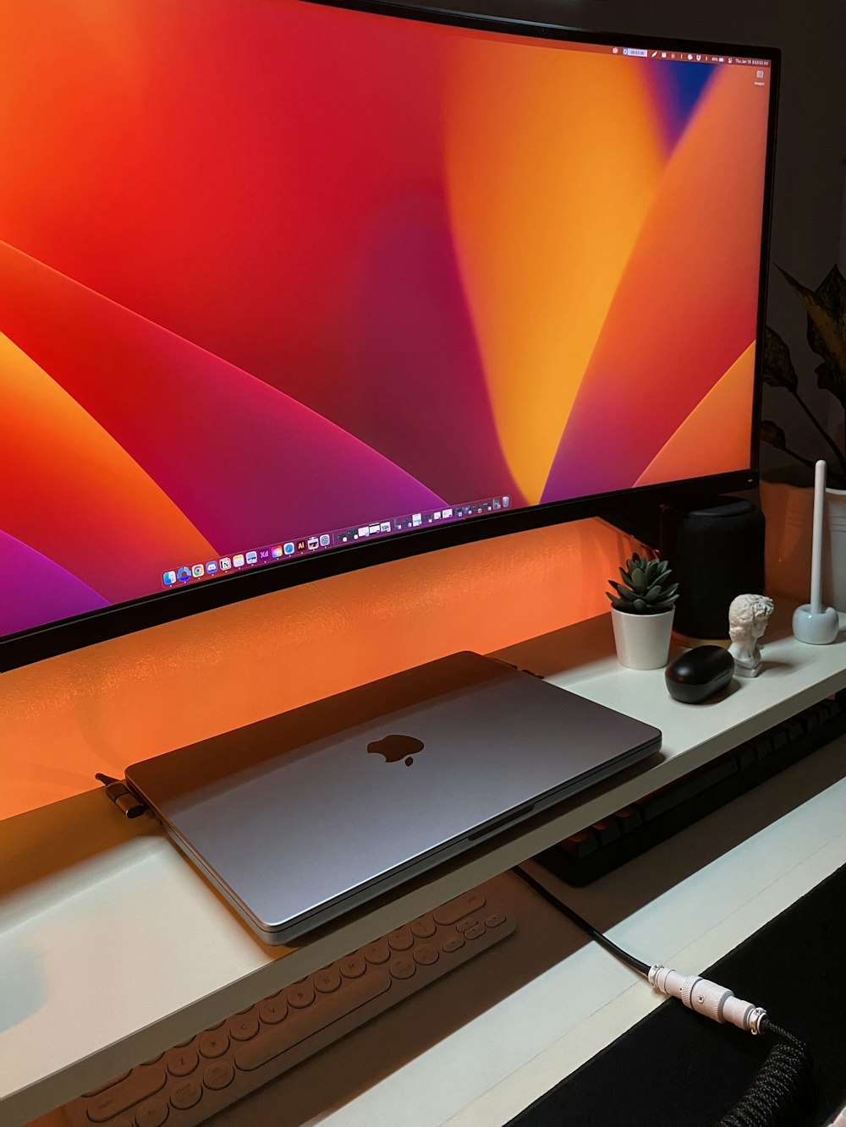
**Which is farther away in this picture, the white bust statuette at (x=748, y=631) or the laptop lid at (x=379, y=784)?**
white bust statuette

**Width across the cable connector at (x=707, y=998), please. I need it in m. Just the number.**
0.019

**The laptop lid at (x=379, y=784) length in m? Just the number.**
0.308

**If you stretched a string from the cable connector at (x=707, y=998) straight to the laptop lid at (x=379, y=784), how long would it be in m? Just the number.**
0.234

